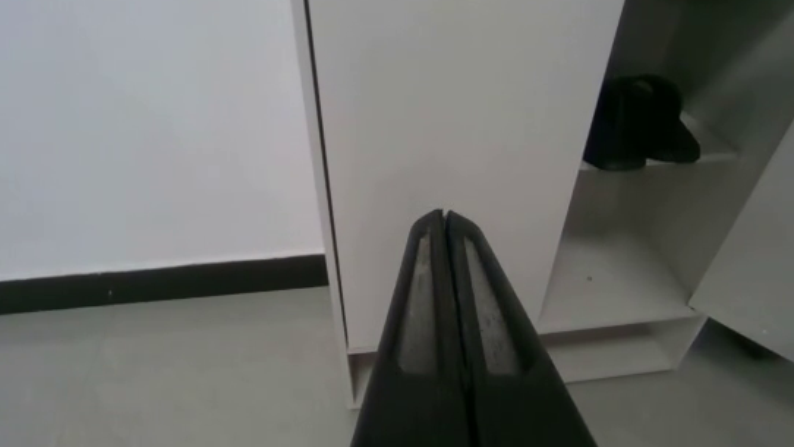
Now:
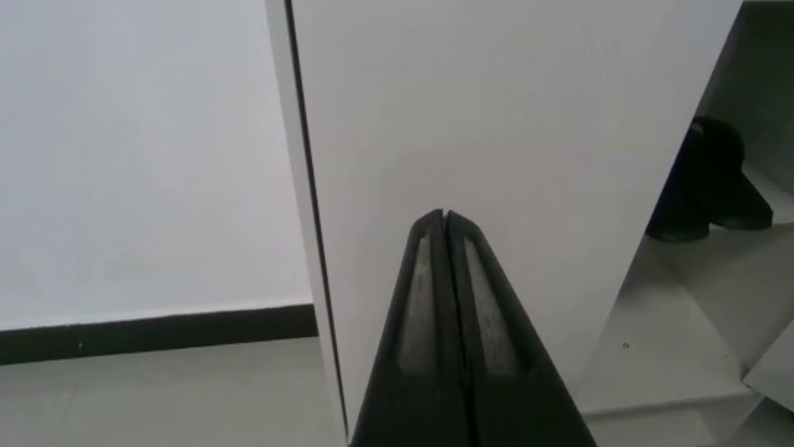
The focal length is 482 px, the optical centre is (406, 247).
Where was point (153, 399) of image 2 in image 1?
[176, 337]
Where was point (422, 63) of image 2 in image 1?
[403, 5]
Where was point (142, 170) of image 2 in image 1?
[170, 128]
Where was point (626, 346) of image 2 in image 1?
[589, 278]
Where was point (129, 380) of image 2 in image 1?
[154, 322]
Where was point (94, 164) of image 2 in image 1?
[129, 122]
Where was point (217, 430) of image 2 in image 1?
[234, 361]
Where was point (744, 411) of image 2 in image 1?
[692, 332]
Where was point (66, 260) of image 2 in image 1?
[101, 211]
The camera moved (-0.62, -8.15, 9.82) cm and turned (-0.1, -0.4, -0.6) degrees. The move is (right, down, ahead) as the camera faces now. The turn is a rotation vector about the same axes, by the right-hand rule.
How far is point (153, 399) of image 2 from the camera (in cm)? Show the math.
Match in image 1: (176, 337)
Lens distortion: small
Without the rotation = (176, 337) rotated by (0.1, 0.4, 0.6) degrees = (179, 333)
Shift in y = 333 - 399 = -66 px
Pixels from centre = 333 - 247 = 86 px
Depth = (focal length * move down - pixels from centre * move ahead) / shift = (482 * (-8.15) - 86 * 9.82) / (-66) = (-3928.3 - 844.52) / (-66) = -4772.82 / (-66) = 72.3 cm
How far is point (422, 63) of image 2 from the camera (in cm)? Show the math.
Match in image 1: (403, 5)
Lens distortion: small
Without the rotation = (403, 5) rotated by (0.1, 0.4, 0.6) degrees = (409, 4)
Shift in y = 4 - 63 = -59 px
Pixels from centre = 4 - 247 = -243 px
Depth = (focal length * move down - pixels from centre * move ahead) / shift = (482 * (-8.15) - (-243) * 9.82) / (-59) = (-3928.3 - (-2386.26)) / (-59) = -1542.04 / (-59) = 26.1 cm
